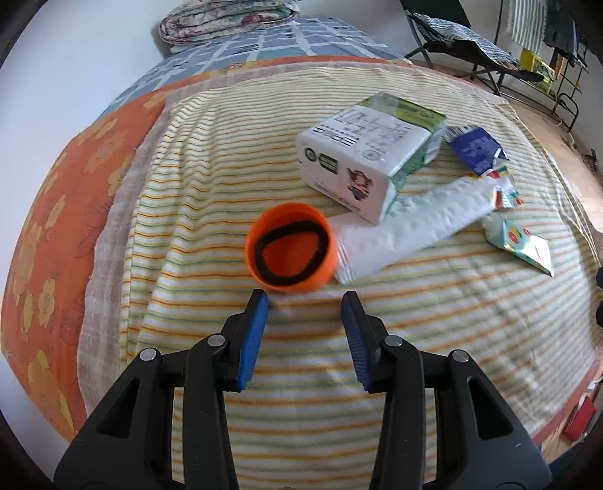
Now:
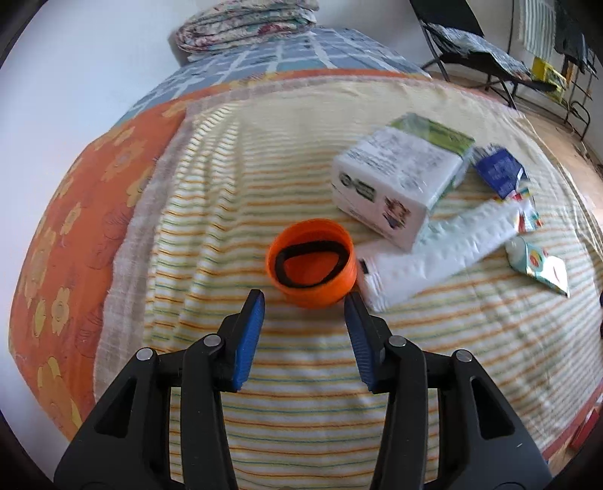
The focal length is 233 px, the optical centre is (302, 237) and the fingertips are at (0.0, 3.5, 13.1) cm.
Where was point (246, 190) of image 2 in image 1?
[219, 171]
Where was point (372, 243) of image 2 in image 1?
[340, 216]
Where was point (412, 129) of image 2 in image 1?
[381, 106]
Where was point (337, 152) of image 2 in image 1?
[304, 129]
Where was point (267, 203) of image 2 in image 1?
[238, 182]
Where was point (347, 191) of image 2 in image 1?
[313, 165]
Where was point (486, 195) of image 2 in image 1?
[461, 172]
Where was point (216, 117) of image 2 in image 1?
[193, 104]
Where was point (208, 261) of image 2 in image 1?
[181, 240]
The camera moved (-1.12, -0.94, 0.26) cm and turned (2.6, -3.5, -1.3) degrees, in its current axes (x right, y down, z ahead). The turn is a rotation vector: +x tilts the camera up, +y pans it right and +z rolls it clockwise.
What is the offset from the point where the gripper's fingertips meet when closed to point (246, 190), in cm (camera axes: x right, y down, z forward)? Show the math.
Match in image 1: (219, 171)
Lens distortion: small
Without the rotation = (219, 171) rotated by (-2.6, 3.5, 1.3) degrees = (237, 182)
Shift in x = 237 - 246 = -9 px, too small to triangulate
Depth by eye ≈ 18.0 cm
Right of the camera ≈ -4.5 cm
Down from the camera ≈ -3.8 cm
From the fingertips = (right, down, depth) - fingertips = (-4.5, -3.8, 18.0) - (0.0, 3.5, 13.1) = (-4.5, -7.3, 4.9) cm
Between the fingers? no
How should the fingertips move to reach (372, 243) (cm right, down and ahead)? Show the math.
Match in image 1: (340, 216)
Lens distortion: too large to triangulate
Depth by eye ≈ 13.7 cm
Right of the camera ≈ 4.3 cm
Down from the camera ≈ 0.3 cm
From the fingertips = (right, down, depth) - fingertips = (4.3, 0.3, 13.7) - (0.0, 3.5, 13.1) = (4.3, -3.2, 0.6) cm
Between the fingers? no
